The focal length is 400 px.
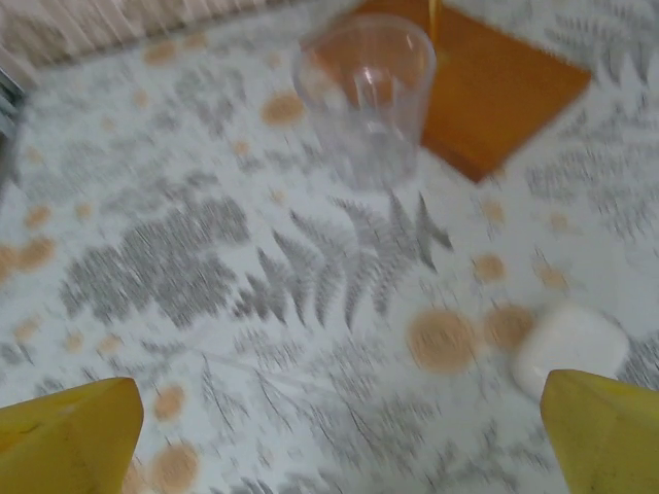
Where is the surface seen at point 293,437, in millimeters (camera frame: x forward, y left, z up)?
(233, 23, -111)

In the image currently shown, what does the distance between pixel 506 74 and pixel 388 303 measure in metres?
0.201

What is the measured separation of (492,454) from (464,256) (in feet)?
0.383

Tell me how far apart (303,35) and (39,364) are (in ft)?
1.200

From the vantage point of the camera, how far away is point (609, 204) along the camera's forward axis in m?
0.263

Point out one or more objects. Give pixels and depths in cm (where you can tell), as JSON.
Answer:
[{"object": "clear cup", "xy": [362, 82]}, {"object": "white case", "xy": [569, 344], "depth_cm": 21.0}]

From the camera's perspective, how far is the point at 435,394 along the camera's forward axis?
0.754 feet

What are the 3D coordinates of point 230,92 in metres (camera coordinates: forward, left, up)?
(0.381, 0.098, 0.149)

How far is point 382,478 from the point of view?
216 mm

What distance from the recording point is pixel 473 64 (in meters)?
0.317

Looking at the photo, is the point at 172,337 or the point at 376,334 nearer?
the point at 376,334

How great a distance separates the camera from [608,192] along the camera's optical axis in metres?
0.267

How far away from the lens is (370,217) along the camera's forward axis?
0.953 ft

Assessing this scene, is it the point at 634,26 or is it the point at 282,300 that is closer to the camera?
the point at 282,300

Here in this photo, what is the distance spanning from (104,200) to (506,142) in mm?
328

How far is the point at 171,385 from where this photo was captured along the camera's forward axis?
26.0 centimetres

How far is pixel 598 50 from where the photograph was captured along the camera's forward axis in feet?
1.062

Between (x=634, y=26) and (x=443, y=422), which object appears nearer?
(x=443, y=422)
